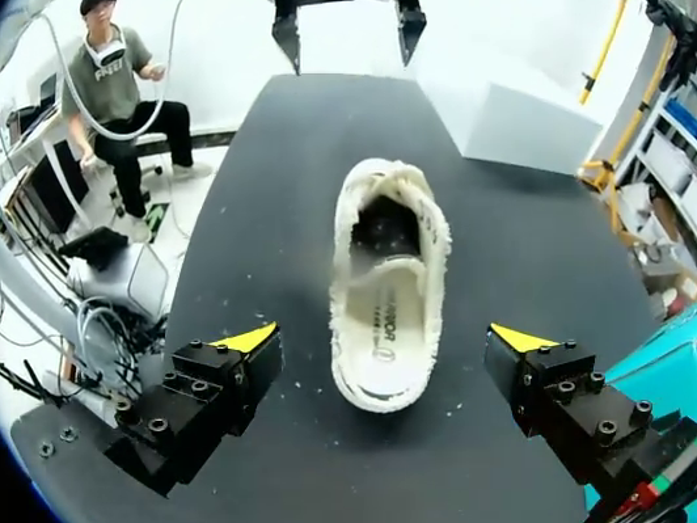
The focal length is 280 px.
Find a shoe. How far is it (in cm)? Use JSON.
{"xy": [392, 230], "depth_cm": 22.7}
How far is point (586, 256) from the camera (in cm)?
34.0
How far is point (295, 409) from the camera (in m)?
0.18
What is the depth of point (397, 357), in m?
0.19
